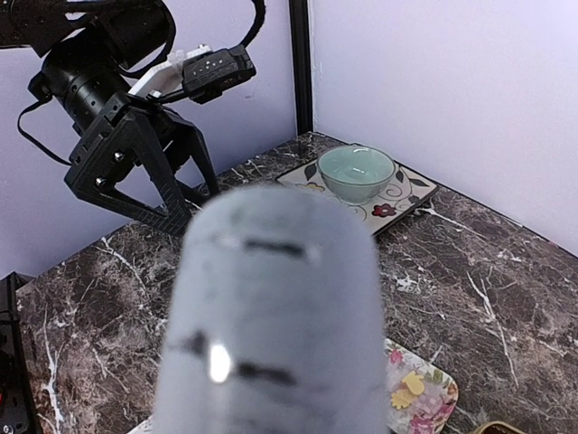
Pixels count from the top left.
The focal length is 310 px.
How deep is the flower-patterned tray at (422,392) relative to the fingertips, in the gripper's pointing direction? (Unit: cm) Just the number.
8.8
What horizontal-and-vertical displacement aligns the gripper with the flower-patterned tray at (422,392)? (Unit: cm) Just the number. Use signs: + is right and up.
13.7, -17.2
